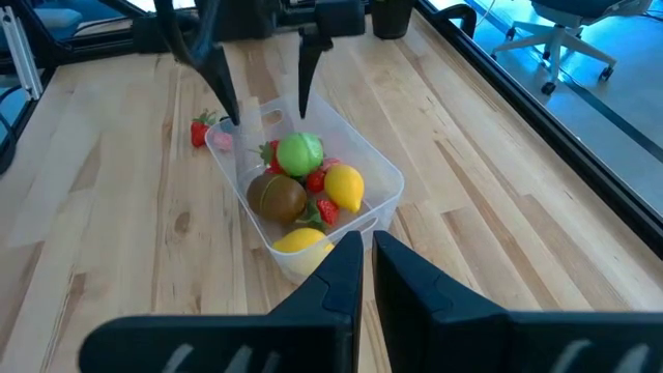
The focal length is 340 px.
Compare the true physical dimensions of the brown fruit at pixel [275, 193] and the yellow lemon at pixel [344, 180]. Which is smaller?
A. the yellow lemon B. the brown fruit
Answer: A
Please state how far the brown fruit at pixel [275, 193] has to travel left/right, up/down and forward/back, in directions relative to the camera, to get to the yellow lemon at pixel [344, 180].
A. left: 72 millimetres / up: 13 millimetres / back: 24 millimetres B. right: 72 millimetres / up: 13 millimetres / back: 24 millimetres
Answer: B
